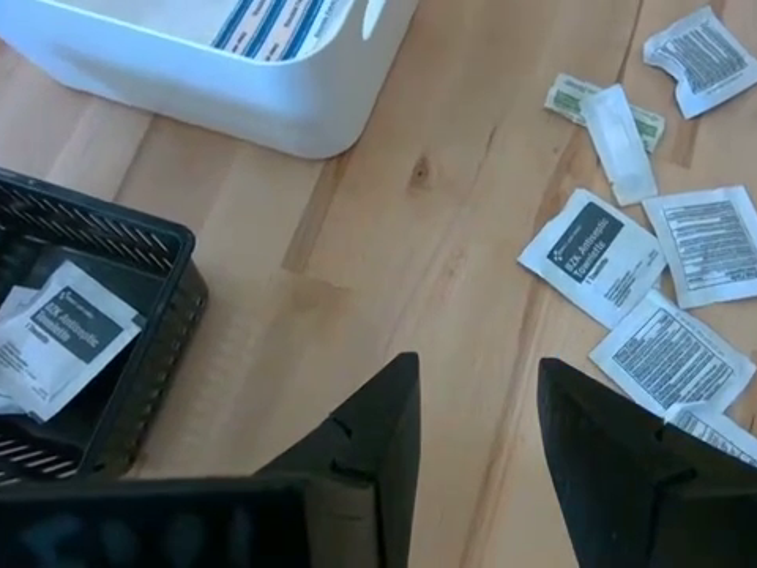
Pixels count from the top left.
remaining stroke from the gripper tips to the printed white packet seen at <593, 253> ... 13 centimeters
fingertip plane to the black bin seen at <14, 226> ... 13 centimeters
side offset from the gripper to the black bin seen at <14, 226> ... left: 21 centimeters
